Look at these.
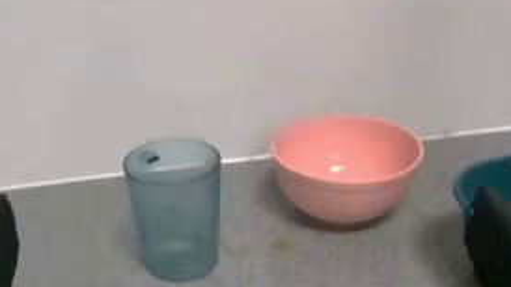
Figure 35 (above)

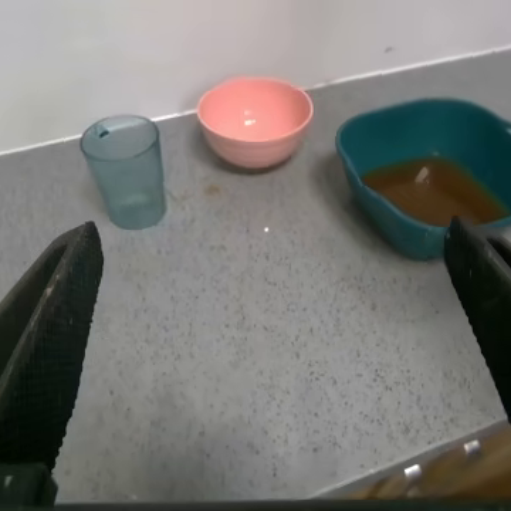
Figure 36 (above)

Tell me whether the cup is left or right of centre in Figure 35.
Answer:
left
